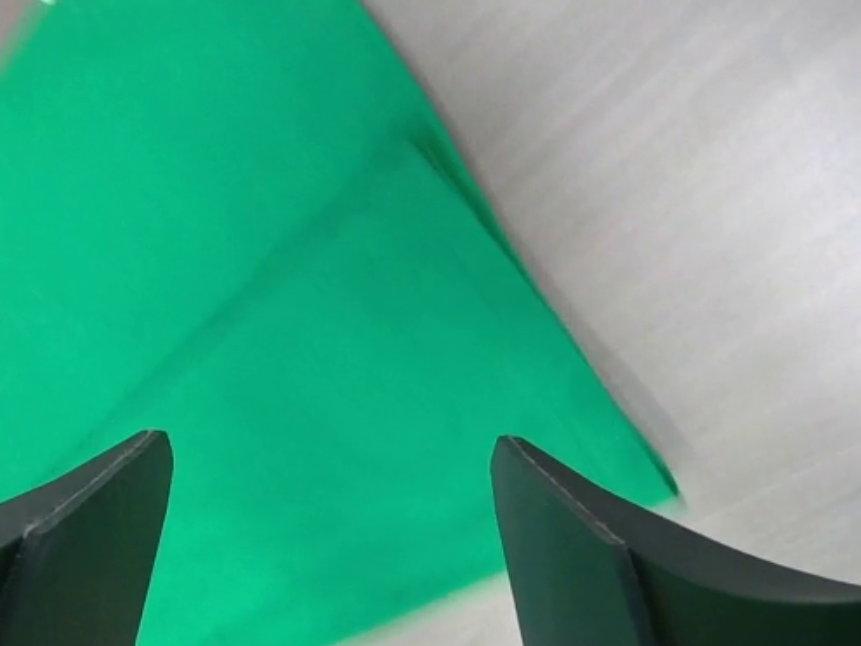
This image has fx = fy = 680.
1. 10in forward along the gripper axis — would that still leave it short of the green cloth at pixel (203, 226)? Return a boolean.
false
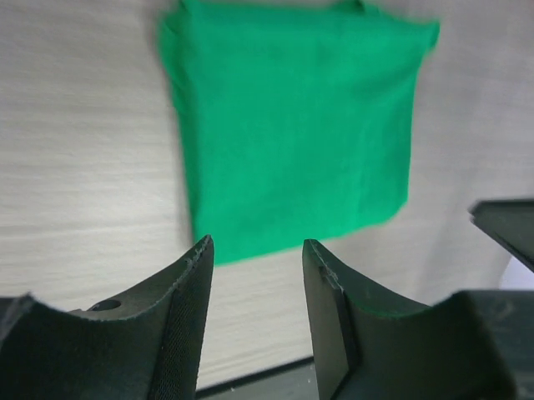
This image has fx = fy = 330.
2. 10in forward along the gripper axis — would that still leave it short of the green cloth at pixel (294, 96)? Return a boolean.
false
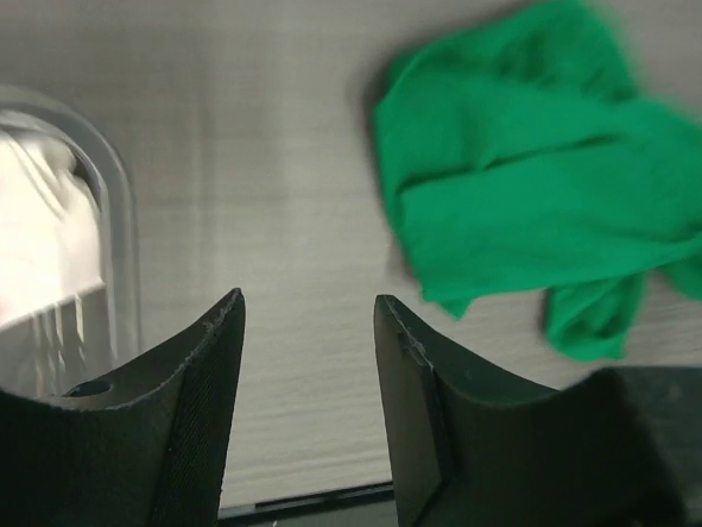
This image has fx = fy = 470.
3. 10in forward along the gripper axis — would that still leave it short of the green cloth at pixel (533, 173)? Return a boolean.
false
